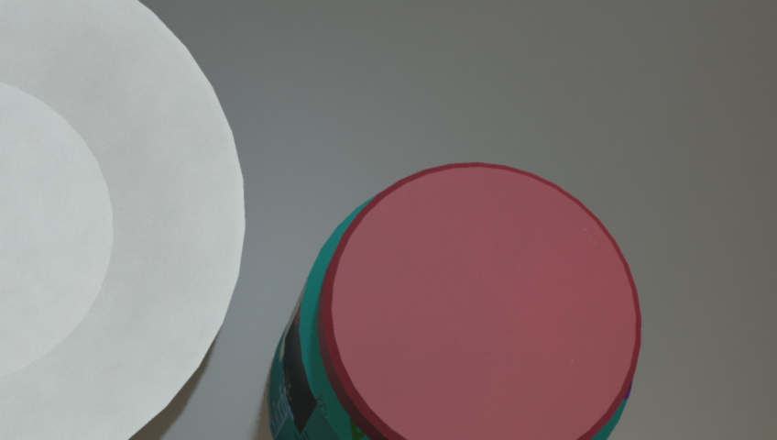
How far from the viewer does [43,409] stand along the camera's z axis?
0.645 meters

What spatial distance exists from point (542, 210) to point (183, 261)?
12.0 cm

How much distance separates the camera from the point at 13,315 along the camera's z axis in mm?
659

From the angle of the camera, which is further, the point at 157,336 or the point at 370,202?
the point at 157,336

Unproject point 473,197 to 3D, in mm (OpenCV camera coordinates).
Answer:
(22, -6, 592)

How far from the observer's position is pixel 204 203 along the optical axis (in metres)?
0.665

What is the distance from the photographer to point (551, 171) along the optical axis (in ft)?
2.314

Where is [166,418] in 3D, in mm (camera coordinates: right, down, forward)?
(-63, 57, 661)

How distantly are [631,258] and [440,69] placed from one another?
0.082m

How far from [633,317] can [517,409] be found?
0.130ft

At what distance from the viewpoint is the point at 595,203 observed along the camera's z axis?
0.704m

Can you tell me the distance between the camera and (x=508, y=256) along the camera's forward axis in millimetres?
588

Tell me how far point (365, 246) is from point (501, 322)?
0.039 metres

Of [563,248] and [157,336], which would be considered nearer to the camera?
[563,248]

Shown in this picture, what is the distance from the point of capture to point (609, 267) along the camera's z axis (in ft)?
1.942

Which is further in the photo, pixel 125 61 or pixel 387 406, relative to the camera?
pixel 125 61

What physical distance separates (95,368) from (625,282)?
0.157 meters

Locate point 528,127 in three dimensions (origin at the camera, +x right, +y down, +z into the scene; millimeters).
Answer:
(43, -28, 709)

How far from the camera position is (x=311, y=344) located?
0.591m

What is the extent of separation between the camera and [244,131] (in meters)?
0.693

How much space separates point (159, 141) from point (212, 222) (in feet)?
0.100
